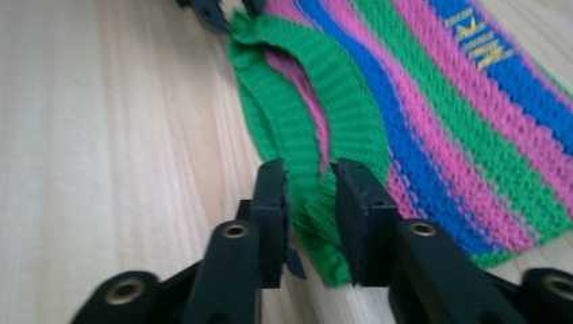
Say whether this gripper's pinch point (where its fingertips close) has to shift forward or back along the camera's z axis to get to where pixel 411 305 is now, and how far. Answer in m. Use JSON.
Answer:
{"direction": "back", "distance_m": 0.048}

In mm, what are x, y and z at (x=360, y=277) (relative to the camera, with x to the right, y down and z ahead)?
(19, 29, 74)

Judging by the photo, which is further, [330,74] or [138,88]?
[138,88]

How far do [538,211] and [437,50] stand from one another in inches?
3.30

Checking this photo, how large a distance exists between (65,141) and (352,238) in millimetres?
135

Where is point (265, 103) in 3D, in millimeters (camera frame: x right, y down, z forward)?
(-9, -26, 131)

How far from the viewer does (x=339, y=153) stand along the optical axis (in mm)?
108

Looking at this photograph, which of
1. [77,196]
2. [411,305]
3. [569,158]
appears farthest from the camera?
[77,196]

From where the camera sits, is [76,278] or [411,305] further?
[76,278]

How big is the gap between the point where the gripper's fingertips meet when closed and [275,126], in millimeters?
27

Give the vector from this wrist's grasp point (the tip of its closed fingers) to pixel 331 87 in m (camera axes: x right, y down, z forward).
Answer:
(0.010, -0.037, 0.009)

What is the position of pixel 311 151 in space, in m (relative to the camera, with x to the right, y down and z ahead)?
(0.010, -0.004, 0.112)

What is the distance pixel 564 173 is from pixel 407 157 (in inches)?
2.51

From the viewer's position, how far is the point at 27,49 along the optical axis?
16.0 cm

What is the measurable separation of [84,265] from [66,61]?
11.1 centimetres

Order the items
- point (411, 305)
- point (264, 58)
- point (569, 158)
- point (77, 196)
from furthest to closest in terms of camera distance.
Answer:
point (264, 58) → point (77, 196) → point (569, 158) → point (411, 305)

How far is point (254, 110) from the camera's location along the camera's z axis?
0.438 ft

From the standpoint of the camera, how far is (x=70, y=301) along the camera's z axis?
106 mm

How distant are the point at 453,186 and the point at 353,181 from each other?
1.74 inches

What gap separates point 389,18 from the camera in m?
0.157

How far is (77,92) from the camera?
147 mm

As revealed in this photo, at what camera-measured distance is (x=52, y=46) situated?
0.528ft

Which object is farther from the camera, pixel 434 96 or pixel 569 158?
pixel 434 96

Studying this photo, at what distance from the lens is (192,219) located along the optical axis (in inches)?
4.72

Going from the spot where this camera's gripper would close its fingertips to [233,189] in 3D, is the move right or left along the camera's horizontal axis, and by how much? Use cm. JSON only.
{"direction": "left", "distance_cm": 3.1}

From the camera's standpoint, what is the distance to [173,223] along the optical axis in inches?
4.68

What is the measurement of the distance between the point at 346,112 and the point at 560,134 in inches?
2.86
